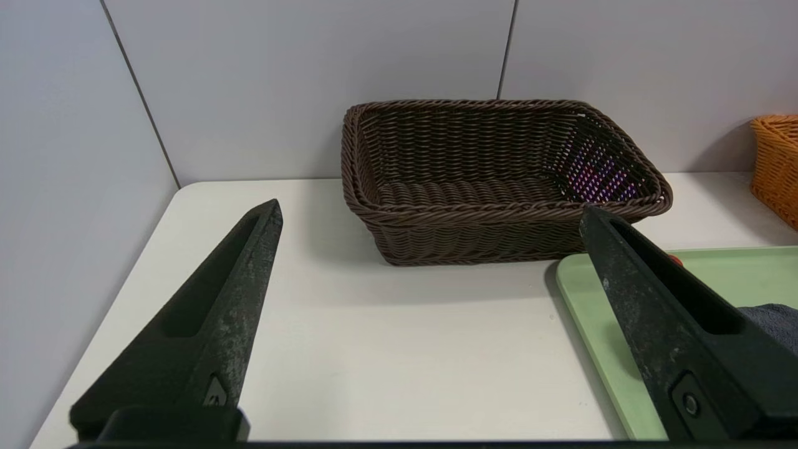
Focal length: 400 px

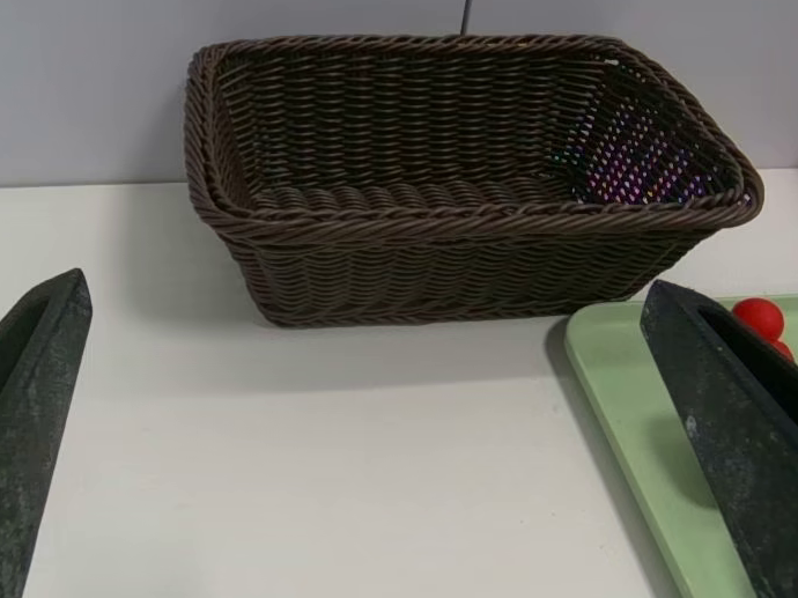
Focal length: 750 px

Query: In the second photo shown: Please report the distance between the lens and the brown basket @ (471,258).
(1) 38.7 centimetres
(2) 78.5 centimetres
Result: (1)
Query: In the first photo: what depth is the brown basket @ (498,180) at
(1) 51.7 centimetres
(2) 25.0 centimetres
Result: (1)
